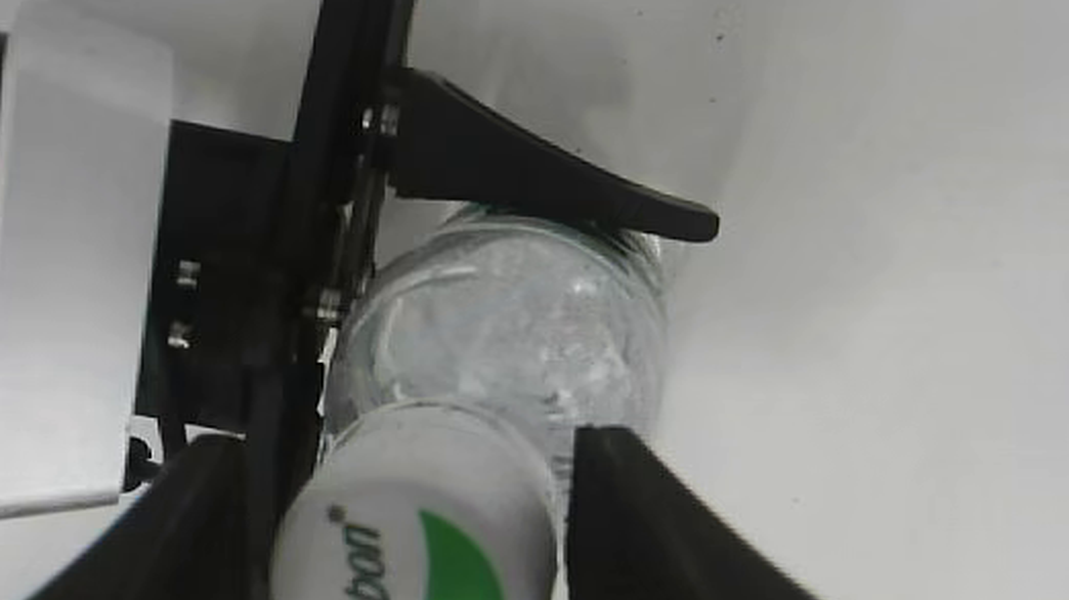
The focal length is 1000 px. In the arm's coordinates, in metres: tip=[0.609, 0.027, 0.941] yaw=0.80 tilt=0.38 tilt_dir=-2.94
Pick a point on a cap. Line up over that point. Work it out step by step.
Cap: at (414, 594)
Where the gripper would land: (409, 504)
Error right in the picture ≈ 0.005 m
Error up in the picture ≈ -0.004 m
Picture right, in the arm's axes = (cos(yaw), sin(yaw)) = (cos(0.80), sin(0.80)) = (0.697, 0.717)
Picture up, in the arm's axes = (-sin(yaw), cos(yaw)) = (-0.717, 0.697)
Move = error right × picture right + error up × picture up = 0.005 × (0.697, 0.717) + (-0.004) × (-0.717, 0.697) = (0.006, 0.001) m
Target = tip + move = (0.609, 0.027) + (0.006, 0.001) = (0.615, 0.028) m
Length of the move = √(0.006² + 0.001²) = 0.006 m
Lined up to begin with (within 0.02 m)? 0.006 < 0.02, so yes
